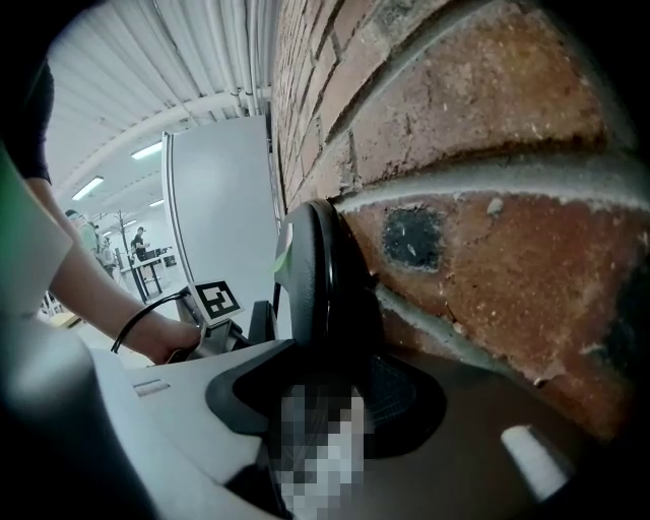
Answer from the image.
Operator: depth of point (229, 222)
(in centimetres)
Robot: approx. 64.6 cm
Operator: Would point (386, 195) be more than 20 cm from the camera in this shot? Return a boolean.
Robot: false
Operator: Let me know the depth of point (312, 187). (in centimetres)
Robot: approx. 20.4 cm
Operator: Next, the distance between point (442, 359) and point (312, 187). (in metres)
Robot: approx. 0.226 m
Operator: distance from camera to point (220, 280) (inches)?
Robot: approx. 7.6 in
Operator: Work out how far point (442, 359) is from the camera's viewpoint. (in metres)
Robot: approx. 0.054 m
